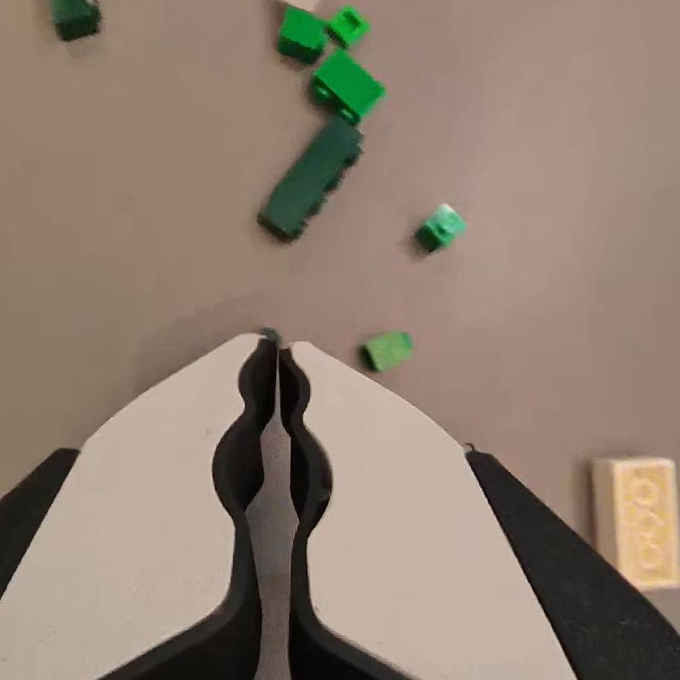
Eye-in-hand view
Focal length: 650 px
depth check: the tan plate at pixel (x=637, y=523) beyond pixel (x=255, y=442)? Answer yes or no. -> Yes
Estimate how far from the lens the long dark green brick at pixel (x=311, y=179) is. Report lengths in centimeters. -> 16.4 centimeters
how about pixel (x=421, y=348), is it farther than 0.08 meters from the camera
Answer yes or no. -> Yes
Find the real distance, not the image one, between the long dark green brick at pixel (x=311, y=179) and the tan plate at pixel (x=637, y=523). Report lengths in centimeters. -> 12.1 centimeters
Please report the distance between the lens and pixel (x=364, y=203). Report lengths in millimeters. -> 175 millimeters
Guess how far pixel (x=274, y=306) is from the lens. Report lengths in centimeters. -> 16.7 centimeters
